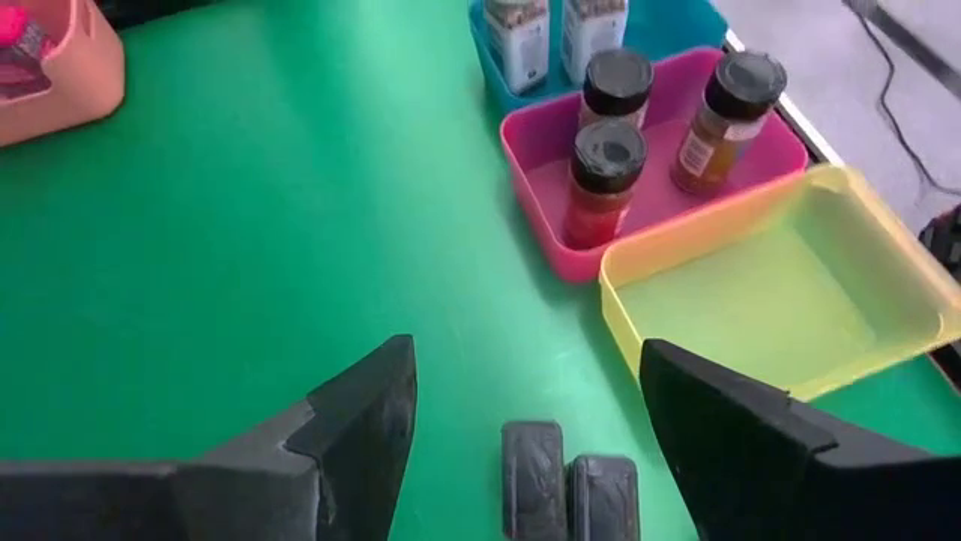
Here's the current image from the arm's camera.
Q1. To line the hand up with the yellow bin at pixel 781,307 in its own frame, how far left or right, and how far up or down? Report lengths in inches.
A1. 7.9 in to the right, then 3.5 in down

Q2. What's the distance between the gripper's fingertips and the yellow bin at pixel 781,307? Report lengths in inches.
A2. Around 12.4 in

